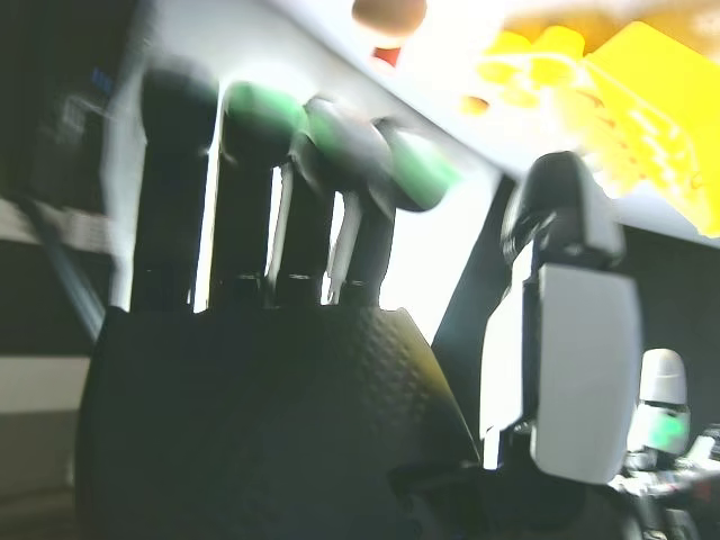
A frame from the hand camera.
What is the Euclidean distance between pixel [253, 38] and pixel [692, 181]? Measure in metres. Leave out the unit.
0.453
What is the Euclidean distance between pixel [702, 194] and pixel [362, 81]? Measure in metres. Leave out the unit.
0.394
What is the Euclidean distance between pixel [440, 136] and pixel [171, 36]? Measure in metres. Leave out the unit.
0.406
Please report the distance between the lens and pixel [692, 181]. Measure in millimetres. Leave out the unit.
297
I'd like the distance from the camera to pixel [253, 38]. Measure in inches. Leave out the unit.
15.0
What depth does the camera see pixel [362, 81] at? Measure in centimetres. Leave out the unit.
47.2
